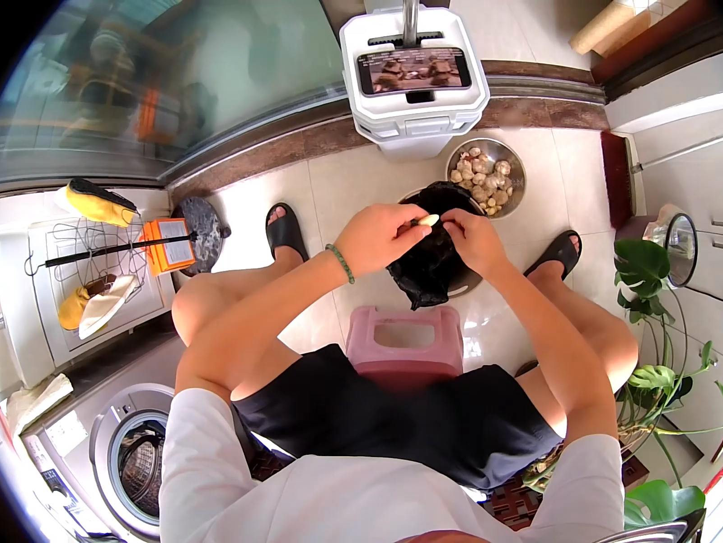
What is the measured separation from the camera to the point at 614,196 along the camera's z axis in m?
0.630

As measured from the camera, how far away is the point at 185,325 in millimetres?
341

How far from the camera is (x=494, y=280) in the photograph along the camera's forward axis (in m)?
0.369

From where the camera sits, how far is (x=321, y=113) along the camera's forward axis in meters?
0.758

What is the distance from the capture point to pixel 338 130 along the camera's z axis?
774 millimetres

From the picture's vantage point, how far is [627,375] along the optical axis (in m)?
0.255

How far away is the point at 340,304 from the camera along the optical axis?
87.7cm

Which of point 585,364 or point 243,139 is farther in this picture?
point 243,139

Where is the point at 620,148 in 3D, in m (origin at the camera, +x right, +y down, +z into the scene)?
(0.857, -0.434, 0.552)

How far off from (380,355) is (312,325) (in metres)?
0.366

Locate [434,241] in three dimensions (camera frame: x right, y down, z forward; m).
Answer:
(0.216, -0.089, 0.799)

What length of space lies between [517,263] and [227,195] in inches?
38.27

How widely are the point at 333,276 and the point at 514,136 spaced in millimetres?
745

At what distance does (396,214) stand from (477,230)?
0.493 feet

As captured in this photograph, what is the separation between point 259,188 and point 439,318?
2.301 ft

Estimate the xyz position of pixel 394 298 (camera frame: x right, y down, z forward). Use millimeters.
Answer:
(101, 84, 851)

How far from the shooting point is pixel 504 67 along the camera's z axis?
64.2cm

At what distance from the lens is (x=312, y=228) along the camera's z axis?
0.854 meters

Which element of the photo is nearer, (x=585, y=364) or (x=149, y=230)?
(x=585, y=364)

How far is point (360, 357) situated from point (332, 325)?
29.6 cm
